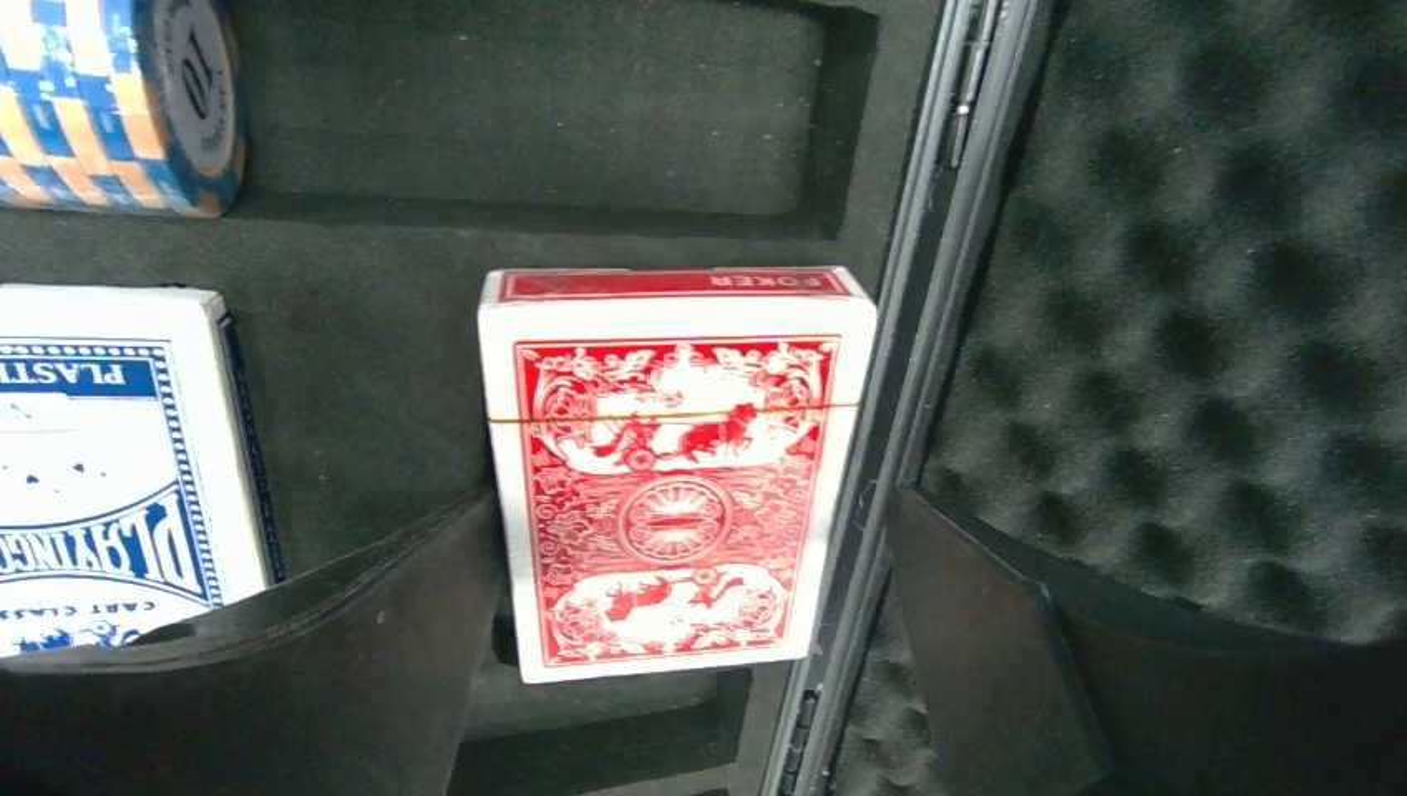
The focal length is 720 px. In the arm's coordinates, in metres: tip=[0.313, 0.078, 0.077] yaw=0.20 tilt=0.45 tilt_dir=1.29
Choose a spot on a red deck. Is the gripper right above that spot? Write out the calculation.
Red deck: at (672, 473)
Going straight down, the gripper lands at: (695, 497)
Offset right in the picture ≈ -0.006 m
Offset up in the picture ≈ 0.010 m
Picture right, in the arm's axes = (cos(yaw), sin(yaw)) = (cos(0.20), sin(0.20)) = (0.980, 0.199)
Picture up, in the arm's axes = (-sin(yaw), cos(yaw)) = (-0.199, 0.980)
Move = offset right · picture right + offset up · picture up = -0.006 · (0.980, 0.199) + 0.010 · (-0.199, 0.980) = (-0.008, 0.009) m
New position = tip + move = (0.313, 0.078) + (-0.008, 0.009) = (0.305, 0.087) m
Distance to move = √((-0.008)² + 0.009²) = 0.012 m
Lined up (within 0.02 m)? 0.012 < 0.02, so yes
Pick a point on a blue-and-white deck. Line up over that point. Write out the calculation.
Blue-and-white deck: at (108, 465)
Going straight down, the gripper lands at: (695, 497)
Offset right in the picture ≈ -0.099 m
Offset up in the picture ≈ 0.023 m
Picture right, in the arm's axes = (cos(yaw), sin(yaw)) = (cos(0.20), sin(0.20)) = (0.980, 0.199)
Picture up, in the arm's axes = (-sin(yaw), cos(yaw)) = (-0.199, 0.980)
Move = offset right · picture right + offset up · picture up = -0.099 · (0.980, 0.199) + 0.023 · (-0.199, 0.980) = (-0.102, 0.003) m
New position = tip + move = (0.313, 0.078) + (-0.102, 0.003) = (0.211, 0.081) m
Distance to move = √((-0.102)² + 0.003²) = 0.102 m
Lined up to begin with (within 0.02 m)? 0.102 ≥ 0.02, so no
